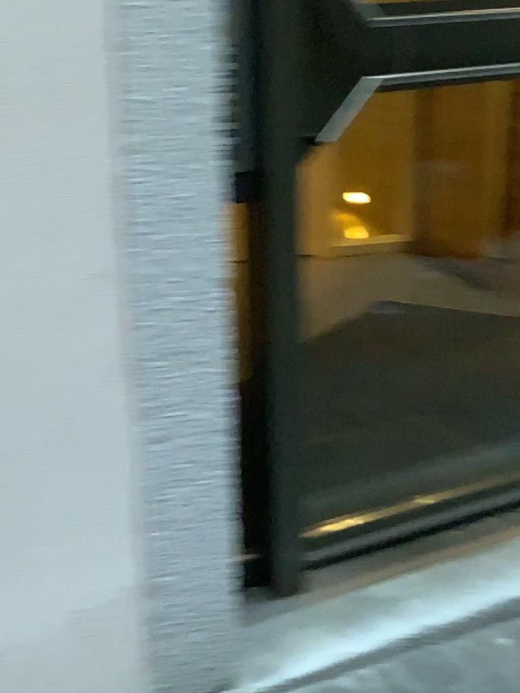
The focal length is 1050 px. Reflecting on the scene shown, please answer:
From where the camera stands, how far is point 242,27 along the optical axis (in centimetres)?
153

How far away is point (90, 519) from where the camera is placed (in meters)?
1.59

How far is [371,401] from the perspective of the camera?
10.4 ft

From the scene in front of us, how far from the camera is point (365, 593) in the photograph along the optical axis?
211cm

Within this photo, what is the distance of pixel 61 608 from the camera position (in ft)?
5.26

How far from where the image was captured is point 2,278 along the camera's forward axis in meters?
1.41

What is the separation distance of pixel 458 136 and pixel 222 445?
3055 mm

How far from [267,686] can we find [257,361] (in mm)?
581

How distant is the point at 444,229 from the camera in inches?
188

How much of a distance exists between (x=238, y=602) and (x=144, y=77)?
105 cm

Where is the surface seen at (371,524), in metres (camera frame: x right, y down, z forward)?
(0.25, 0.40, 2.36)

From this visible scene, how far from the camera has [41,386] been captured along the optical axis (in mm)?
1486

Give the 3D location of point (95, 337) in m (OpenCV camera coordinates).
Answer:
(-0.24, -0.01, 1.51)

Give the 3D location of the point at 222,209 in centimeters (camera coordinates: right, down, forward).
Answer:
(-6, -20, 156)

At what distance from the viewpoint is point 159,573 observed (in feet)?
5.52
